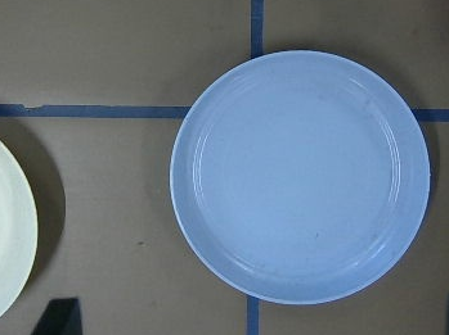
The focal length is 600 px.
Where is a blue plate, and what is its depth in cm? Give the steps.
Pixel: (300, 173)
Edge pixels: (170, 177), (429, 177)
Apparent span = 429 - 170 = 259 px
Actual span ≈ 20.2 cm
Depth = focal length · actual span / apparent span = 600 · 20.2 / 259 = 46.8 cm
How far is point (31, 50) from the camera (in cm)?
49.2
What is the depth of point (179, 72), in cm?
49.0
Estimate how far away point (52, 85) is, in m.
0.494
